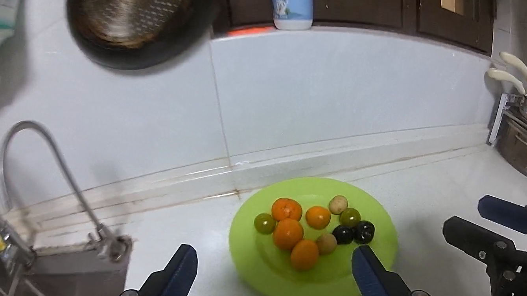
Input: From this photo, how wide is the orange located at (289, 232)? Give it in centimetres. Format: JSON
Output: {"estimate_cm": 4.0}
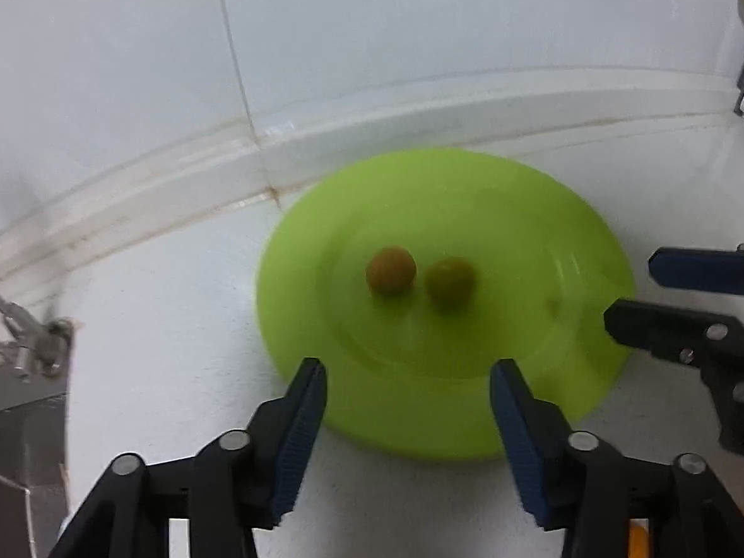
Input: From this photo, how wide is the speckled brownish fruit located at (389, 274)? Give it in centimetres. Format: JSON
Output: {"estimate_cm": 2.7}
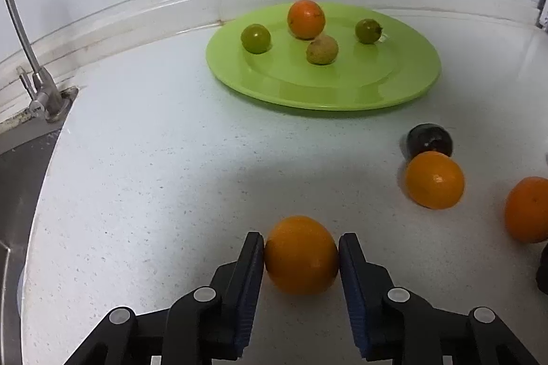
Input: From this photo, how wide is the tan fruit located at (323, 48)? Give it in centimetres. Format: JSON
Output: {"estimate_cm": 2.6}
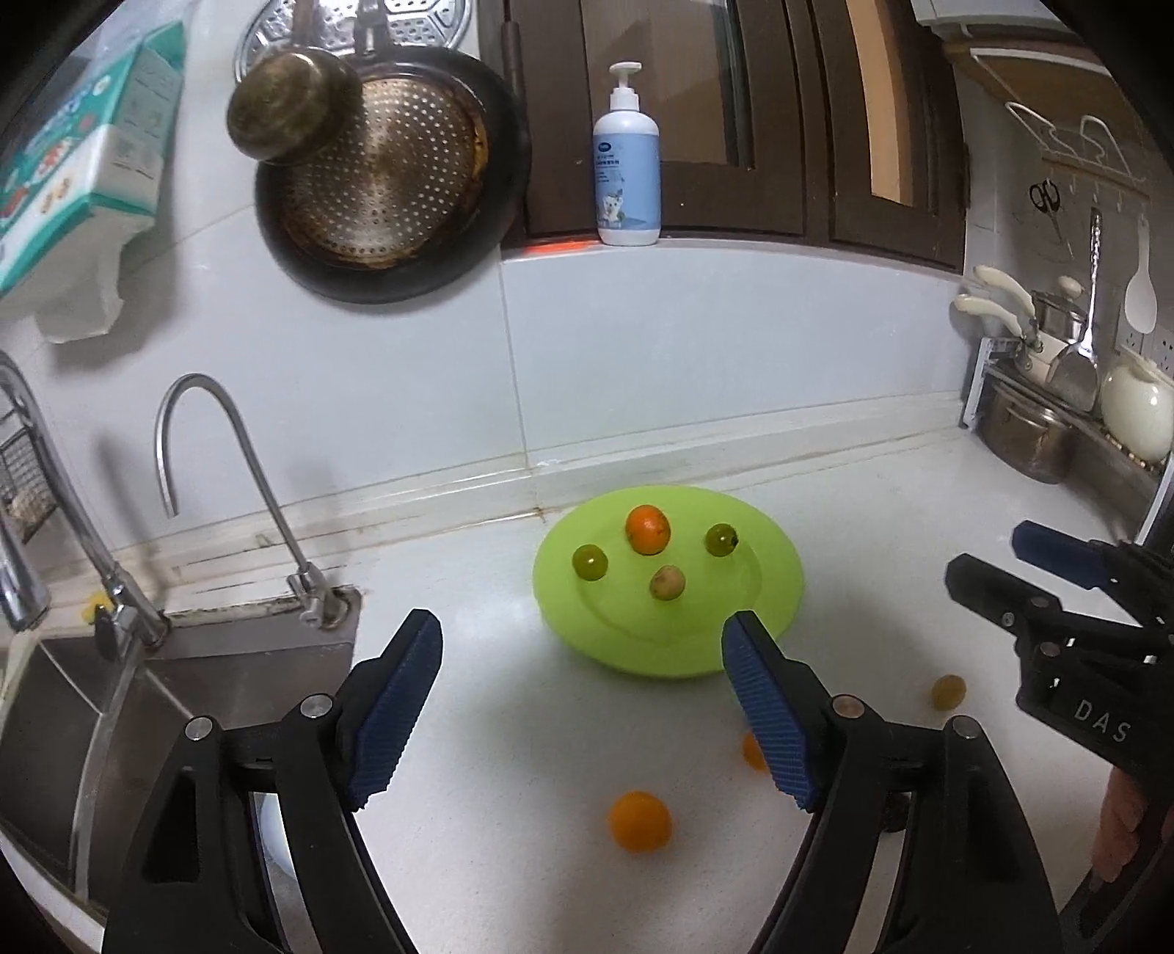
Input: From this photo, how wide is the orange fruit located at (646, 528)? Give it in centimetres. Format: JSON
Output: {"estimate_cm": 3.8}
